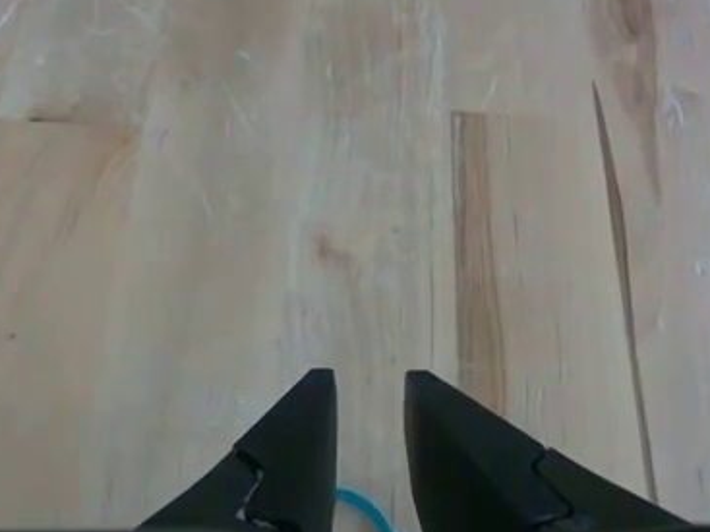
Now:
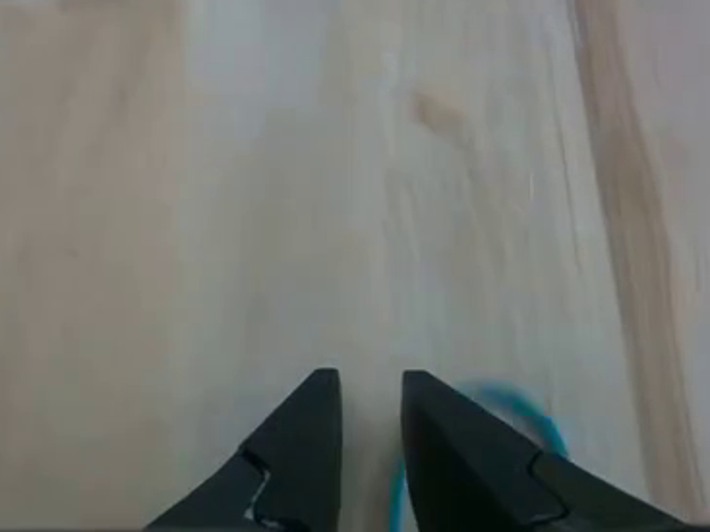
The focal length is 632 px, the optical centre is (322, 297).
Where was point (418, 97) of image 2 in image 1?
[320, 236]
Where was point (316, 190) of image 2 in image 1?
[225, 308]
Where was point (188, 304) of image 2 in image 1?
[106, 396]
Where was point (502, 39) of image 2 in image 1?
[394, 193]
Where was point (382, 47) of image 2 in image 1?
[296, 190]
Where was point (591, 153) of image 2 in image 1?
[454, 297]
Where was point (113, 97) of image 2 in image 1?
[66, 210]
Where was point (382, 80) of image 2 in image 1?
[292, 218]
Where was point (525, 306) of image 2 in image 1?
[384, 422]
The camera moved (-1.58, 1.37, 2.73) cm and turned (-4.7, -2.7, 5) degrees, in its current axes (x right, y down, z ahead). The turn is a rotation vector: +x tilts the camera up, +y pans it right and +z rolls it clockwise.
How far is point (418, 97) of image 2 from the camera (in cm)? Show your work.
Match in image 1: (320, 236)
Lens distortion: small
With the camera's turn undone = (320, 236) rotated by (4.7, 2.7, -5) degrees = (342, 182)
Disparity in y = 182 - 97 = 85 px
Pixels from centre = 182 - 297 = -115 px
Depth = (focal length * move down - pixels from centre * move ahead) / disparity = (632 * 1.37 - (-115) * 2.73) / 85 = (865.84 - (-313.95)) / 85 = 1179.79 / 85 = 13.9 cm
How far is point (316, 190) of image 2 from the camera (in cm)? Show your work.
Match in image 1: (225, 308)
Lens distortion: small
With the camera's turn undone = (225, 308) rotated by (4.7, 2.7, -5) degrees = (254, 263)
Disparity in y = 263 - 190 = 73 px
Pixels from centre = 263 - 297 = -34 px
Depth = (focal length * move down - pixels from centre * move ahead) / disparity = (632 * 1.37 - (-34) * 2.73) / 73 = (865.84 - (-92.82)) / 73 = 958.66 / 73 = 13.1 cm
